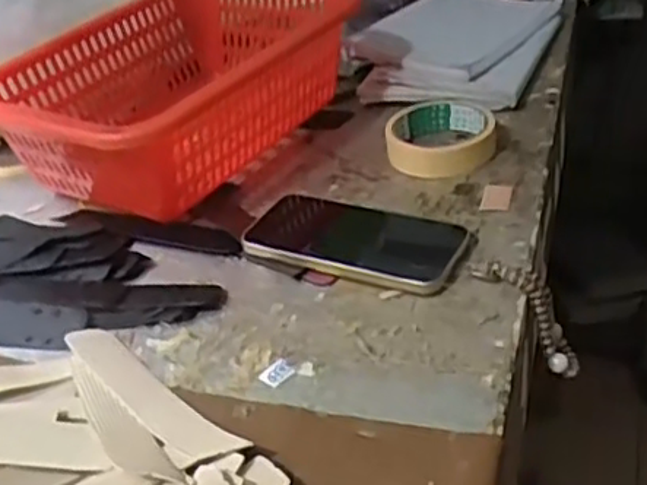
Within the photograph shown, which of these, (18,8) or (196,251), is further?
(18,8)

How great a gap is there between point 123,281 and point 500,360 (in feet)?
0.919

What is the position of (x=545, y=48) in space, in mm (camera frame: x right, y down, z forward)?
(229, -199, 845)

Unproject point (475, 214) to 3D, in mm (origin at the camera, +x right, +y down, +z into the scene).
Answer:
(115, -21, 621)

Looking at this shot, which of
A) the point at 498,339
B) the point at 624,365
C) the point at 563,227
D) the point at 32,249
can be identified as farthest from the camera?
the point at 563,227

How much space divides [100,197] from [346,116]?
24.8 cm

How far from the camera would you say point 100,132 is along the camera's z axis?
58.6cm

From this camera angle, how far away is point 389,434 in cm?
46.0

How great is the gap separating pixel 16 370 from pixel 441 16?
1.911ft

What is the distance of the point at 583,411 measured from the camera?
1.343 m

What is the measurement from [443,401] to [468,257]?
141 mm

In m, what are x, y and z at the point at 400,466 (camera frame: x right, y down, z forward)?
(0.041, 0.118, 0.436)

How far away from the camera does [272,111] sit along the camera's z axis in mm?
733

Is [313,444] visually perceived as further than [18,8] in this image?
No

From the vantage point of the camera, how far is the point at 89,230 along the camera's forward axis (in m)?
0.652

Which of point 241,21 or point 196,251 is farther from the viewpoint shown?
point 241,21

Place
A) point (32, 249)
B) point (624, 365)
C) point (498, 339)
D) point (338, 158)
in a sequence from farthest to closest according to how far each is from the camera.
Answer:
point (624, 365), point (338, 158), point (32, 249), point (498, 339)

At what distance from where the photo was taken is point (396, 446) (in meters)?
0.451

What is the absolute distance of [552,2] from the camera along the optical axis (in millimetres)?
948

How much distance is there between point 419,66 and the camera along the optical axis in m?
0.792

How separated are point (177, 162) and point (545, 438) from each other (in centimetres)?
91.4

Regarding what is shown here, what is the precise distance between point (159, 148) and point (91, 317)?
131 millimetres

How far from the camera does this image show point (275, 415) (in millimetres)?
482
